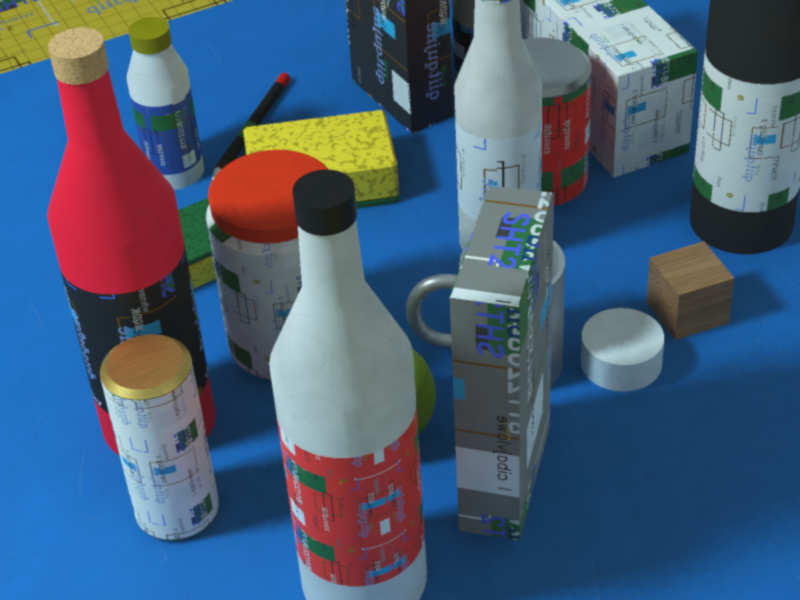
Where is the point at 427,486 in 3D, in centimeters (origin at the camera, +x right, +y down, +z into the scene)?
(1.8, 11.9, 103.2)

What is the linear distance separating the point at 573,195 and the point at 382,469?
421 mm

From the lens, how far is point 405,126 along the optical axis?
1.308 metres

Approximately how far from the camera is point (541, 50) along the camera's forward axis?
3.902 feet

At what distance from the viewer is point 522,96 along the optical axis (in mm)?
1089

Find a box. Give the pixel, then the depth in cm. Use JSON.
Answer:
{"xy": [502, 359], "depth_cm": 89.2}

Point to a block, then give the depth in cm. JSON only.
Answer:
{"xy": [689, 290], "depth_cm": 109.2}

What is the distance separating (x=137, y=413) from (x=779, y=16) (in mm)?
482

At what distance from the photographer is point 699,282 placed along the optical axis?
109.7 centimetres

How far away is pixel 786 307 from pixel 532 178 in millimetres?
199

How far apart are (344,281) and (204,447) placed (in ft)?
0.730

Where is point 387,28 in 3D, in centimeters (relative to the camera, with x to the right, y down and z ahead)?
(-1.0, -21.2, 126.3)

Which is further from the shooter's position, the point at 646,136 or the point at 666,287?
the point at 646,136

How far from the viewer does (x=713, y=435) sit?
1.051 m

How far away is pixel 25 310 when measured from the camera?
3.849 feet

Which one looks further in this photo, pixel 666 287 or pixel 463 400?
pixel 666 287

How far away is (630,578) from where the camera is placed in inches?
38.22

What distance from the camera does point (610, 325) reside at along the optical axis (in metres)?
1.095

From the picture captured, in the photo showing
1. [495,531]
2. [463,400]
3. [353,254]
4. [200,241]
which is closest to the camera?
[353,254]
